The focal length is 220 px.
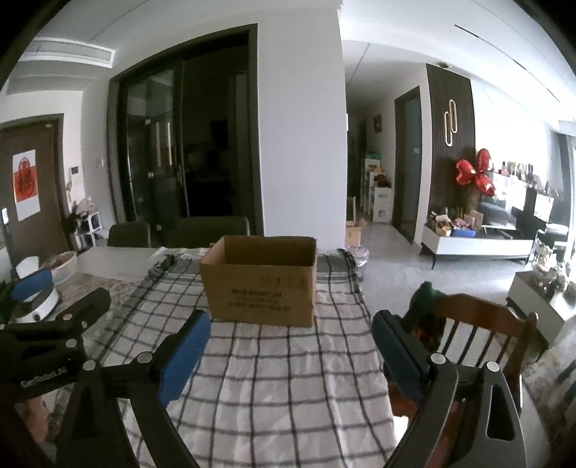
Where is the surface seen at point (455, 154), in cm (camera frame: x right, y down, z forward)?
(183.9, -104.3, 182.6)

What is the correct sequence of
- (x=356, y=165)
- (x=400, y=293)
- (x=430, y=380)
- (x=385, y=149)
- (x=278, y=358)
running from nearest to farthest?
(x=430, y=380) → (x=278, y=358) → (x=400, y=293) → (x=385, y=149) → (x=356, y=165)

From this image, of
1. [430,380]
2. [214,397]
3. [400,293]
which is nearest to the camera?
[430,380]

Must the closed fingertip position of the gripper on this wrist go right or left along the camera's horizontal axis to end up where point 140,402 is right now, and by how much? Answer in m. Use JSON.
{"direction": "left", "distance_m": 0.054}

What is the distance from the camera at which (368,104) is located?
3531 mm

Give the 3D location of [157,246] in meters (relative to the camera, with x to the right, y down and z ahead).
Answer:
(-1.337, -0.012, 1.924)

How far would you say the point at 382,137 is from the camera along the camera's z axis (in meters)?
3.48

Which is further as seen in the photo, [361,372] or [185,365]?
[361,372]

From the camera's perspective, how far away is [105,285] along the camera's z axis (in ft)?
1.92

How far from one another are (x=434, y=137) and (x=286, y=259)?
2.36m

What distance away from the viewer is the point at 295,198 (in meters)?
1.52

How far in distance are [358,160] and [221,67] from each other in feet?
11.50

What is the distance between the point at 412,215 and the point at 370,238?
692 millimetres

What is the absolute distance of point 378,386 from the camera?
294mm

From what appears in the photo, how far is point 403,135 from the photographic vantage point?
2777 mm

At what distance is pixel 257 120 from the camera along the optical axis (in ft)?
4.30

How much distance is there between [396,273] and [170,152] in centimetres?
237.5

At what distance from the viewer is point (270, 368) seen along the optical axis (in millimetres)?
353

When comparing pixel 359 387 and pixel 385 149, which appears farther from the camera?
pixel 385 149

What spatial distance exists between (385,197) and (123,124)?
12.146 feet

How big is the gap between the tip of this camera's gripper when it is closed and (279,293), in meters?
0.29

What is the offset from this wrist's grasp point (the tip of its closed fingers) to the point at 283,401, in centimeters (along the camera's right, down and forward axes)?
(-1.4, 20.5, 15.9)

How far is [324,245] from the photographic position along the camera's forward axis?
5.398ft

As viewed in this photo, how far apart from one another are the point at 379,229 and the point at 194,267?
3.10 m

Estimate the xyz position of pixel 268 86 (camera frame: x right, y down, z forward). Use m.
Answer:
(-0.157, -1.092, 1.205)

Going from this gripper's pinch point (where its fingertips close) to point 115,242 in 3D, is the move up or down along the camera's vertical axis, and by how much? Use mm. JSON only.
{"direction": "up", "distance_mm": 67}

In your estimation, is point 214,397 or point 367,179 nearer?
point 214,397
